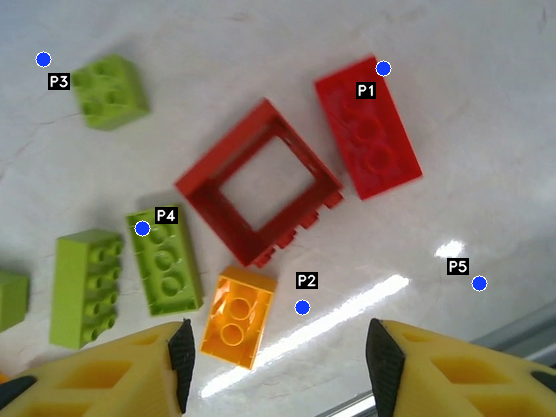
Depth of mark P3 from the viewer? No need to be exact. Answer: 8 in.
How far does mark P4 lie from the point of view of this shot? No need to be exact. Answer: 8 in.
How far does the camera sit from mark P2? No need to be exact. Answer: 8 in.
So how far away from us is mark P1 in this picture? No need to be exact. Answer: 7 in.
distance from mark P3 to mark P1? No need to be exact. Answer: 8 in.
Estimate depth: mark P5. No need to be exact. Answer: 7 in.
